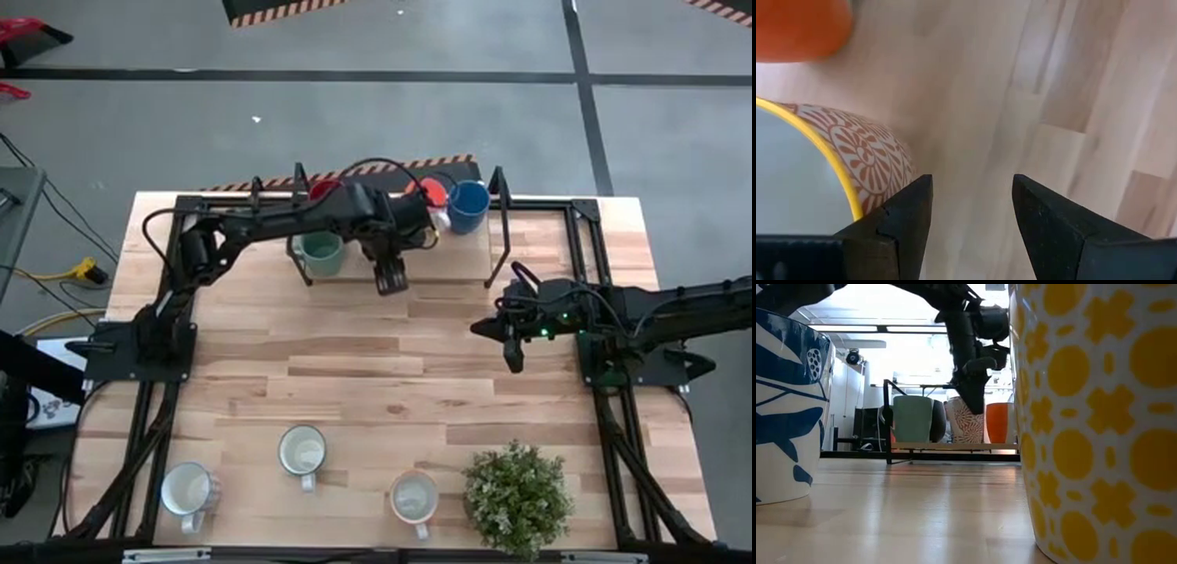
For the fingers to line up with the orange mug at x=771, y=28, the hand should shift 8.9 cm to the left.
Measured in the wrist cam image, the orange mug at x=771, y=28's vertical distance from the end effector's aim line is 6.5 cm up.
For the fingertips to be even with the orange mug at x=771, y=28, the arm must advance 2.2 cm.
